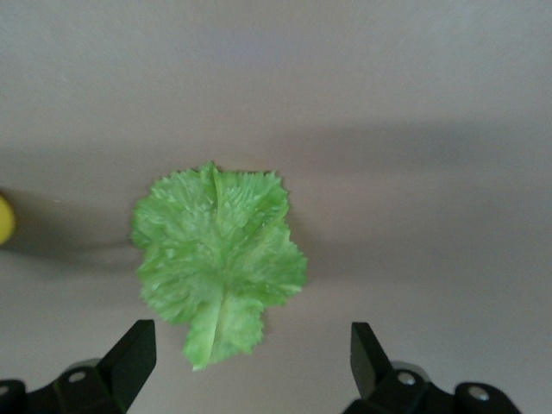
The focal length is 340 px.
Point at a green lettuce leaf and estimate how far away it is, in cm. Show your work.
Pixel: (222, 260)
Edges: (142, 283), (289, 241)
Apparent size = √((289 − 142)² + (283 − 241)²) = 153 px
Physical size ≈ 10.5 cm
Distance = focal length × physical size / apparent size = 340 × 10.5 / 153 = 23.3 cm
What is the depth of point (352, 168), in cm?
22.7
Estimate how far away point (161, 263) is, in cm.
22.7
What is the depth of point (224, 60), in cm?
20.0
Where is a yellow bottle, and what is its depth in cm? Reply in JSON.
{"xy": [6, 213], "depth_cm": 21.8}
